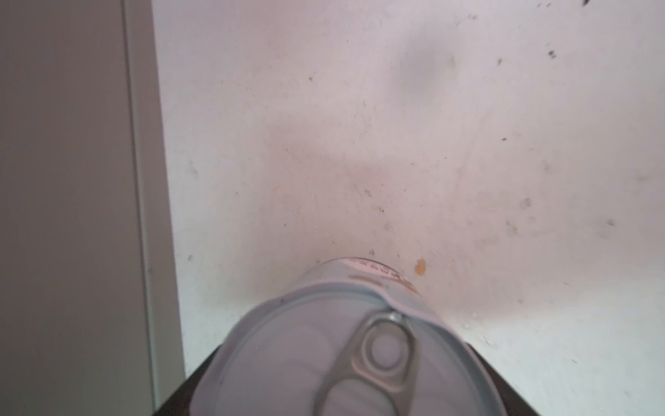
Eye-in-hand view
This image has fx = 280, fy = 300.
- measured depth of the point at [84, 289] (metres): 0.119
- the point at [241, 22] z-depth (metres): 0.174
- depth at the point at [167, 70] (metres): 0.178
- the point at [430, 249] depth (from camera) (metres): 0.149
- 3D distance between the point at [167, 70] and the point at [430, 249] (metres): 0.192
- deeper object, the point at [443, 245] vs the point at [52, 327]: point at [443, 245]
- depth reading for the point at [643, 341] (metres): 0.133
